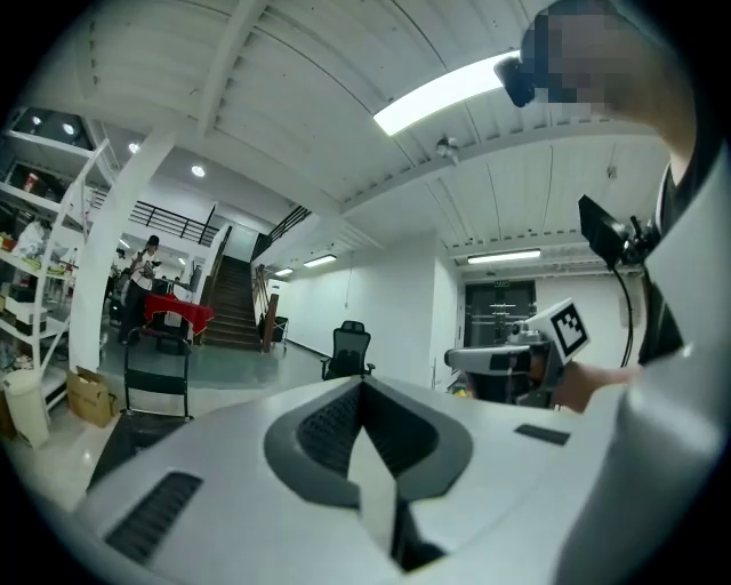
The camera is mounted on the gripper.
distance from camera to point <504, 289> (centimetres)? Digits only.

372.7

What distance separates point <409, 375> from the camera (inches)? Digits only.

93.5

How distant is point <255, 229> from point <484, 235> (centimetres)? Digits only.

872.8

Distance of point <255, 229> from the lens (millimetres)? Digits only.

7059

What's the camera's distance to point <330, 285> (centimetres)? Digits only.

420.9

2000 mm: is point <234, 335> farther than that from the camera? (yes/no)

yes

